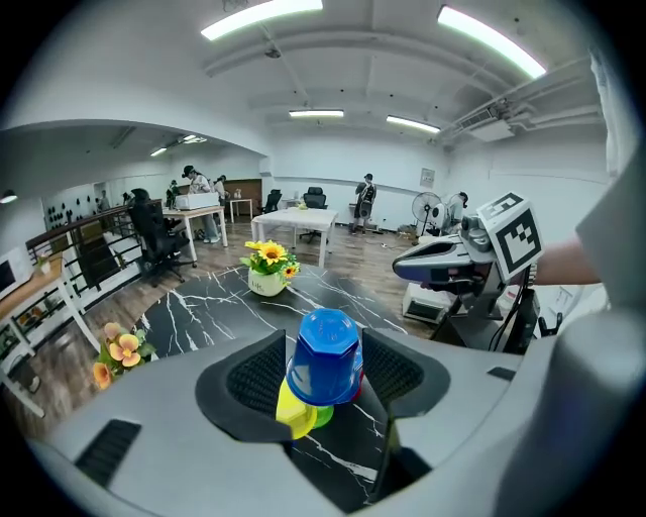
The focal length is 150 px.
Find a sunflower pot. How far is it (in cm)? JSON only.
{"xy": [267, 286], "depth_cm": 47.1}
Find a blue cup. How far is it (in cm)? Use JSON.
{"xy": [321, 369], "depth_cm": 9.2}
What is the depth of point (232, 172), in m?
4.390
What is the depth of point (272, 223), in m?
1.600
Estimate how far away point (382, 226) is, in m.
4.724
